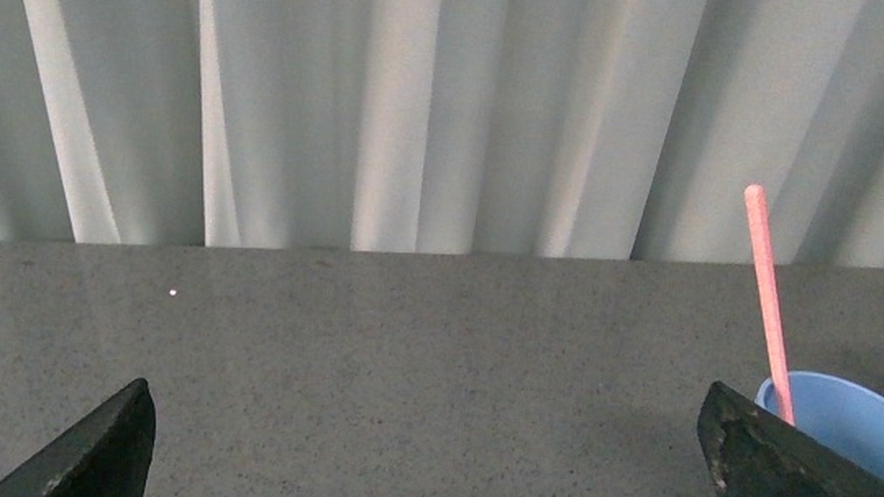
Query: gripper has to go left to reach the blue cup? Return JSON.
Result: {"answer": false}
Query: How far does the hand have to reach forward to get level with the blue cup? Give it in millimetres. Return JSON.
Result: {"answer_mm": 189}
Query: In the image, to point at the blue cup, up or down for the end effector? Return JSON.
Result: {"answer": "down"}
